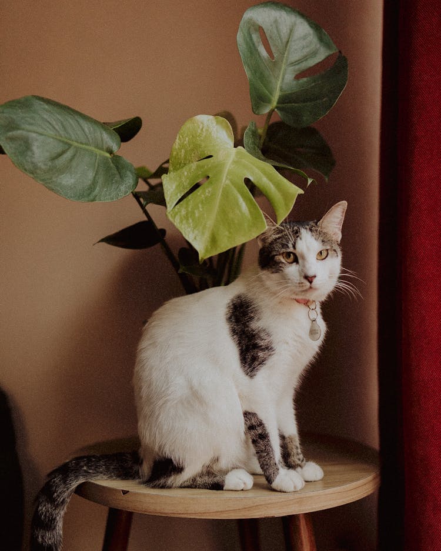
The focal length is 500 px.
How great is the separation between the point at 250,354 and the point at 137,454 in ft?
1.01

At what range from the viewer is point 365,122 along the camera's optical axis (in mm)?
1247

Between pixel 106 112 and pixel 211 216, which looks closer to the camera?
pixel 211 216

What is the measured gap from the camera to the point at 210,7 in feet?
4.28

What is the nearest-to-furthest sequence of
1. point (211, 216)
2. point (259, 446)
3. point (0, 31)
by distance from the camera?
point (211, 216) → point (259, 446) → point (0, 31)

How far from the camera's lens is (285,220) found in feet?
3.46

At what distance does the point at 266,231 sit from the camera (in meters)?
0.92

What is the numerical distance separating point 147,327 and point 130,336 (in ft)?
1.25

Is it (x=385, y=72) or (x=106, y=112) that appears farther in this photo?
(x=106, y=112)

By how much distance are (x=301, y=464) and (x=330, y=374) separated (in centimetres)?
41

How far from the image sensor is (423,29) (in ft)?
2.80

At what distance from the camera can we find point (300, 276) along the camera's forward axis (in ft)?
2.80

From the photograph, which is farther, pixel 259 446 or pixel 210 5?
pixel 210 5

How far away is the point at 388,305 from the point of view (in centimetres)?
106

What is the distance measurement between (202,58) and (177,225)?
0.81 meters

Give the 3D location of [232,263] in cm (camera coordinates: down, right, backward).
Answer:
(-3, 3, -111)

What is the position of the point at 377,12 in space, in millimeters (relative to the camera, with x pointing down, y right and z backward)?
(-650, 387, -1241)

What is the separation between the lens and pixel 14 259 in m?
1.27

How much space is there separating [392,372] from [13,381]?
91cm

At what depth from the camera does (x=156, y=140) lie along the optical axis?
1306mm

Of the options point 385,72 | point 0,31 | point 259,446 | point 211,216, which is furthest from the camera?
point 0,31

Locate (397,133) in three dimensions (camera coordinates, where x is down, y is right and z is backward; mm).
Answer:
(-279, 348, -990)

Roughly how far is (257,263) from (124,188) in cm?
31
